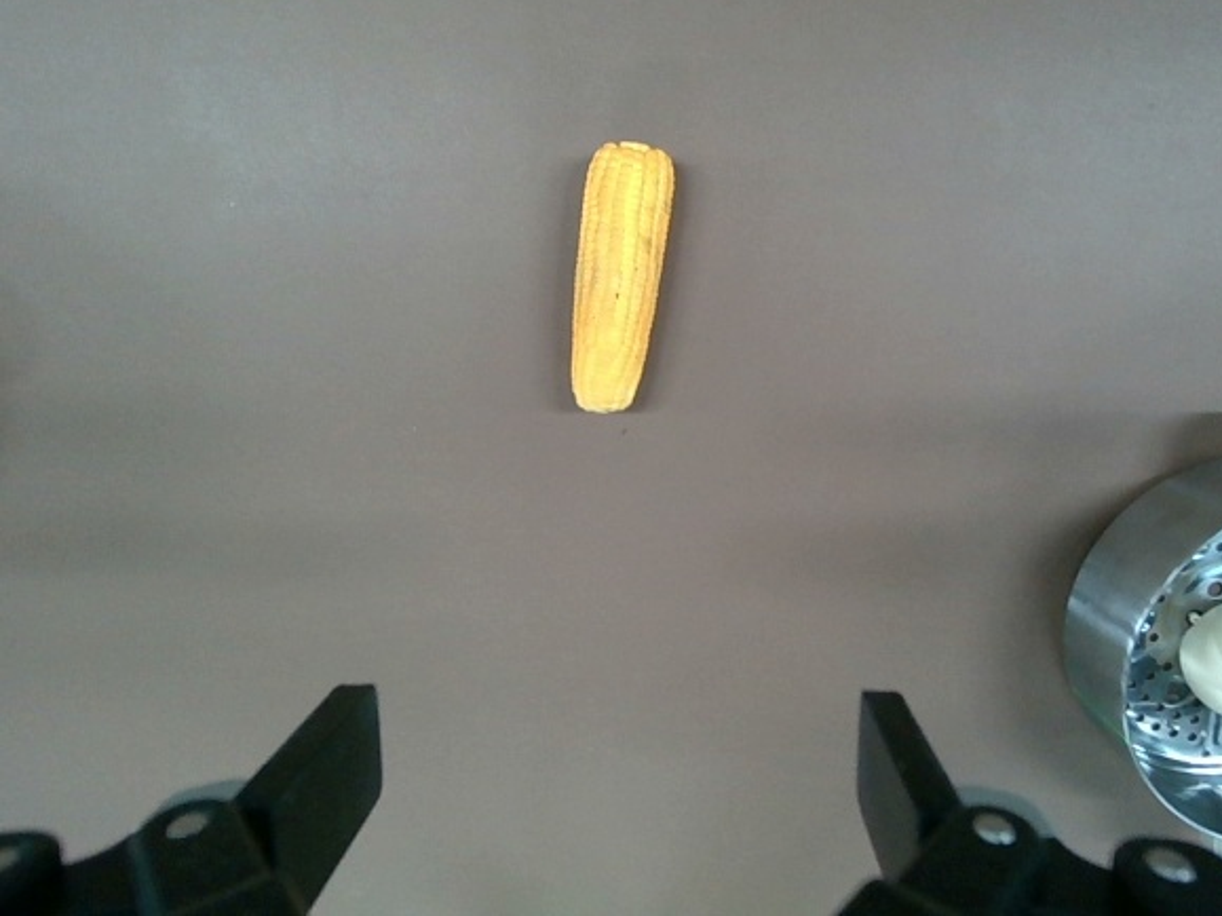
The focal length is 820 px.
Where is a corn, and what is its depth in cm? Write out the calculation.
Location: (617, 277)
Edge pixels: (601, 412), (635, 141)
Span in pixels = √((635 - 601)² + (412 - 141)²) = 273 px
Physical span ≈ 15.6 cm
Depth = focal length · physical span / span in pixels = 820 · 15.6 / 273 = 46.9 cm
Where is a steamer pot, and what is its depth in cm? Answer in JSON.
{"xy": [1151, 562], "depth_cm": 49.3}
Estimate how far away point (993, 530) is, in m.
0.548
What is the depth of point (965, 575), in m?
0.554
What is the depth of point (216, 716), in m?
0.565
